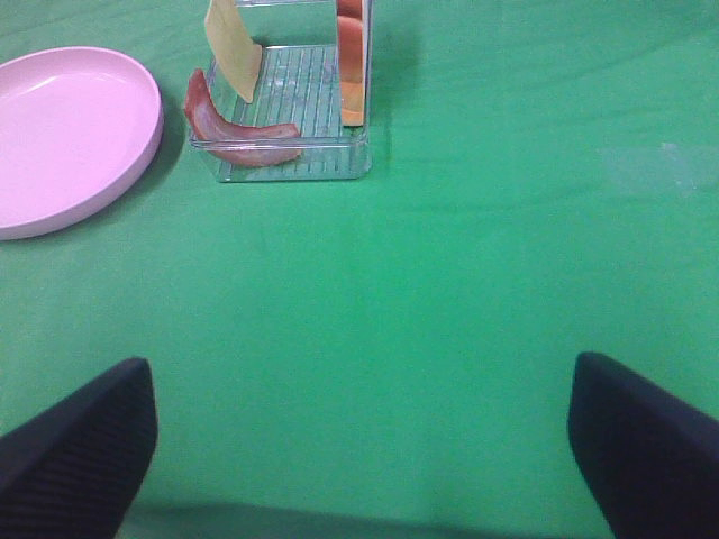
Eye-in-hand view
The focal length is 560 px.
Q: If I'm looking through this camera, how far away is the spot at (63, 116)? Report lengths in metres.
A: About 0.475 metres.
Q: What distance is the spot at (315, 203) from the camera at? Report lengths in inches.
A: About 16.7 inches.
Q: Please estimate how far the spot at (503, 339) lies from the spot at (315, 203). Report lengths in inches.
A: About 6.7 inches.
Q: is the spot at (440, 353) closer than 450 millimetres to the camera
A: Yes.
